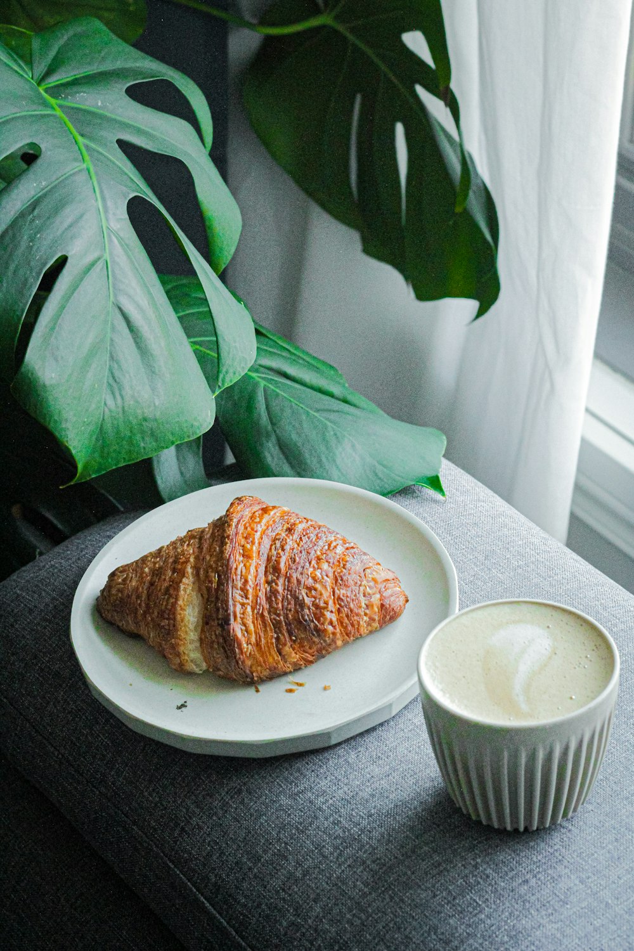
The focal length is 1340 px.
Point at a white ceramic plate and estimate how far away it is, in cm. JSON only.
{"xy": [270, 709], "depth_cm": 69.8}
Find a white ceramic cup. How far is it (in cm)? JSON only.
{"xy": [519, 750], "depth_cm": 60.1}
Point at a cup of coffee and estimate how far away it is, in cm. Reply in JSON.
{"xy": [519, 709], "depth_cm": 59.9}
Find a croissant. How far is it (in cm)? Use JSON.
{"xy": [251, 593], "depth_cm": 72.2}
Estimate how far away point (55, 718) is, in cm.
75.3
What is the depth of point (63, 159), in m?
0.74
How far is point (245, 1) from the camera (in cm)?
112.3
